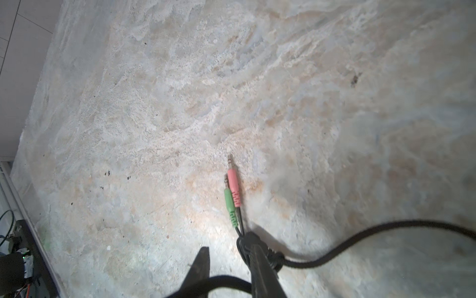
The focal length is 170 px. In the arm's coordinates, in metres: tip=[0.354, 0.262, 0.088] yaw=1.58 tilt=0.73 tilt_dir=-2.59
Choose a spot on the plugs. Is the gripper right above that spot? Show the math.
Plugs: at (233, 190)
Spot straight below the gripper: (258, 228)
Gap right in the picture ≈ -0.022 m
Gap up in the picture ≈ 0.031 m
Picture right, in the arm's axes = (cos(yaw), sin(yaw)) = (cos(1.58), sin(1.58)) = (-0.009, 1.000)
Picture up, in the arm's axes = (-sin(yaw), cos(yaw)) = (-1.000, -0.009)
Move = gap right × picture right + gap up × picture up = -0.022 × (-0.009, 1.000) + 0.031 × (-1.000, -0.009) = (-0.031, -0.022) m
New position = tip + move = (0.354, 0.262) + (-0.031, -0.022) = (0.323, 0.240) m
Distance to move = √((-0.031)² + (-0.022)²) = 0.038 m
Lined up (within 0.02 m)? 0.038 ≥ 0.02, so no
